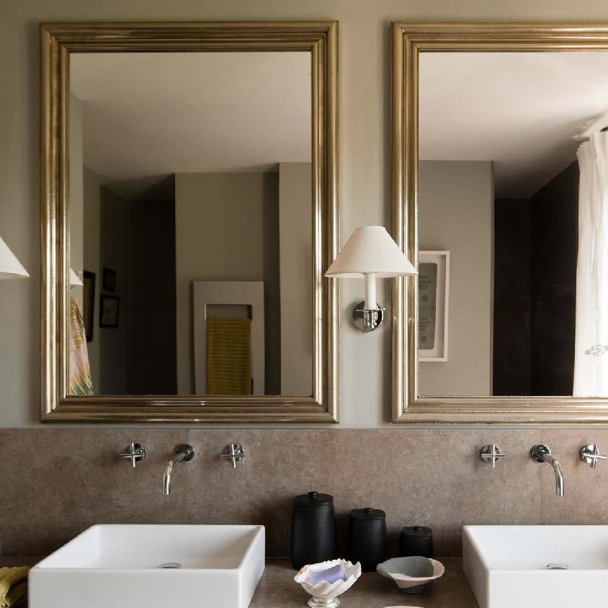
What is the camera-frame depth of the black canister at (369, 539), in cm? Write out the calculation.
Edge pixels: (367, 507), (365, 571)
Actual span across the view ≈ 16.6 cm
Span in pixels = √((367 − 365)² + (571 − 507)²) = 64 px
Focal length ≈ 690 px
Distance = focal length × actual span / span in pixels = 690 × 16.6 / 64 = 179.0 cm
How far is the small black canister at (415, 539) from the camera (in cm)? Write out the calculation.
Edge pixels: (398, 541), (433, 541)
Actual span across the view ≈ 9.2 cm
Span in pixels = 433 − 398 = 35 px
Distance = focal length × actual span / span in pixels = 690 × 9.2 / 35 = 181.4 cm
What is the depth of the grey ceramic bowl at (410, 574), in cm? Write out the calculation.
Edge pixels: (376, 570), (444, 570)
Actual span across the view ≈ 17.0 cm
Span in pixels = 444 − 376 = 68 px
Distance = focal length × actual span / span in pixels = 690 × 17.0 / 68 = 172.5 cm
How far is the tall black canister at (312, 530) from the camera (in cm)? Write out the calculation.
Edge pixels: (313, 491), (312, 563)
Actual span across the view ≈ 19.0 cm
Span in pixels = √((313 − 312)² + (563 − 491)²) = 72 px
Distance = focal length × actual span / span in pixels = 690 × 19.0 / 72 = 182.1 cm
